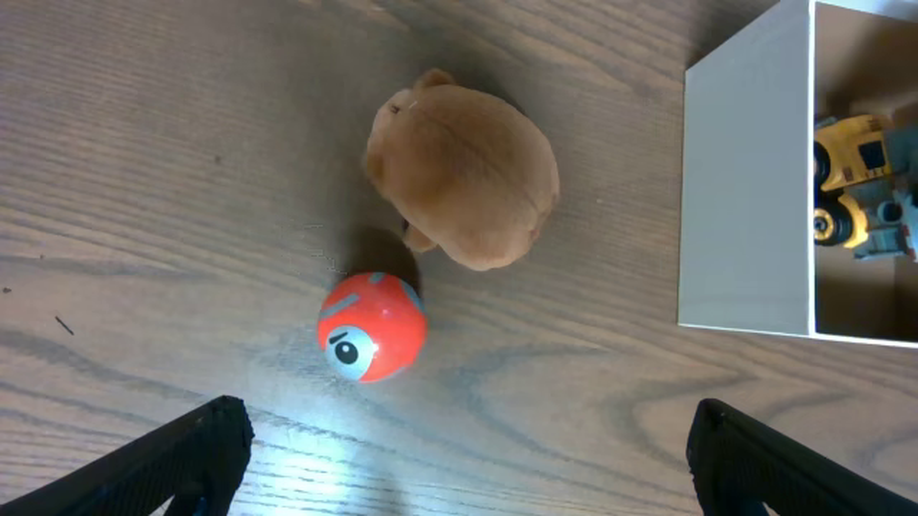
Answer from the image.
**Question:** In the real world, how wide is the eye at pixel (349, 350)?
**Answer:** 2.4 centimetres.

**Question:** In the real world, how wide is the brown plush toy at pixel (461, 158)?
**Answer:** 10.2 centimetres.

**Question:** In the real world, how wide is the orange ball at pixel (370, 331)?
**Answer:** 5.5 centimetres.

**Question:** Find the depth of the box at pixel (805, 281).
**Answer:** 22.2 centimetres.

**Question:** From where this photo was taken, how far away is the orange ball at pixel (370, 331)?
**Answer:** 22.7 centimetres.

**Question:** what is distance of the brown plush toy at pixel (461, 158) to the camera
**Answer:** 22.3 centimetres.

